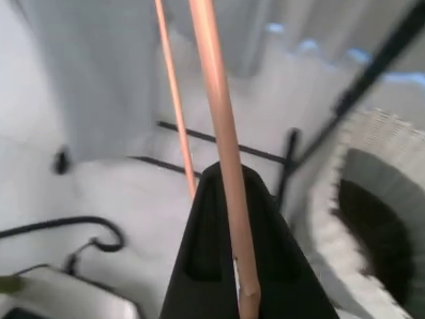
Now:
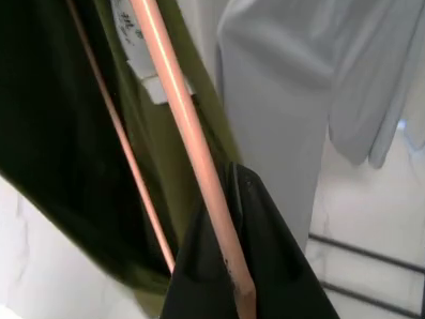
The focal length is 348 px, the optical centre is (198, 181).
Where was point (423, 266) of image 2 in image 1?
[280, 155]
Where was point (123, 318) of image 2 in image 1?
[3, 213]
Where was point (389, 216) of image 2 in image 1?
[257, 113]
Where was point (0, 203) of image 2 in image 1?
out of view
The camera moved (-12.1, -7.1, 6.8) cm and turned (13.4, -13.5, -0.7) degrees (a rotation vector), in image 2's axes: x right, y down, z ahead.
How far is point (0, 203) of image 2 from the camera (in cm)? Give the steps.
In image 1: out of view, so can't triangulate
Depth by eye ~ 141.8 cm
